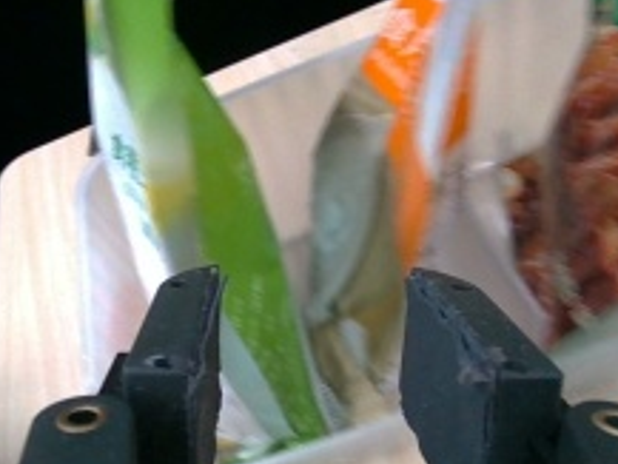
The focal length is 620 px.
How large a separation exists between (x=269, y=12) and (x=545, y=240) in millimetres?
721

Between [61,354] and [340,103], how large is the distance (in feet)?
0.64

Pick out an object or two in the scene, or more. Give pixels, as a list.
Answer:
- pouch (200,200)

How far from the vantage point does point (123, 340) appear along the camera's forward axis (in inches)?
9.35

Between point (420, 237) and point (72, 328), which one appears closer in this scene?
point (420, 237)

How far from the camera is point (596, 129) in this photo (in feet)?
0.77

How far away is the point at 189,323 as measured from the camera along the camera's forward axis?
8.1cm

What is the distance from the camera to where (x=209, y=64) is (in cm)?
91.7

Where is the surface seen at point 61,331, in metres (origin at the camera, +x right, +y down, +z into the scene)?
(-0.137, 0.055, 0.327)

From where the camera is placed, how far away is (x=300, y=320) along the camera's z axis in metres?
0.23

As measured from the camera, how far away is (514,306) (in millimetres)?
280

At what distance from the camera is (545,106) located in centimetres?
31.7

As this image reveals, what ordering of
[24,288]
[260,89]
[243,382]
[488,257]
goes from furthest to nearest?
[24,288] → [488,257] → [260,89] → [243,382]

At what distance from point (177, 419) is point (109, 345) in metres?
0.17

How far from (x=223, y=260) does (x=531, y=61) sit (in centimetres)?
18.4

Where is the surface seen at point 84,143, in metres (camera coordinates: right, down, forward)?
(-0.159, -0.062, 0.426)

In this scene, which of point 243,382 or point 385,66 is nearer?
point 243,382

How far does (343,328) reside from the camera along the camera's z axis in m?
0.22
